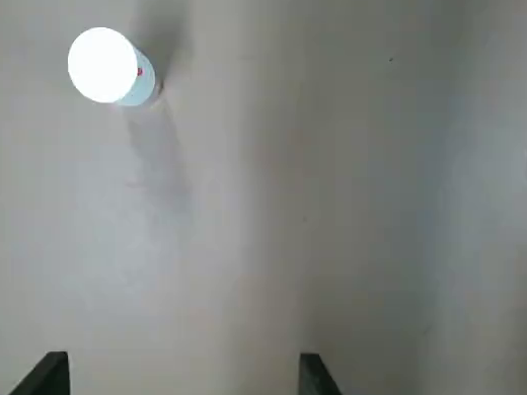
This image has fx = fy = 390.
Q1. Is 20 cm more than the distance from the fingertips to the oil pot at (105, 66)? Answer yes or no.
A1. no

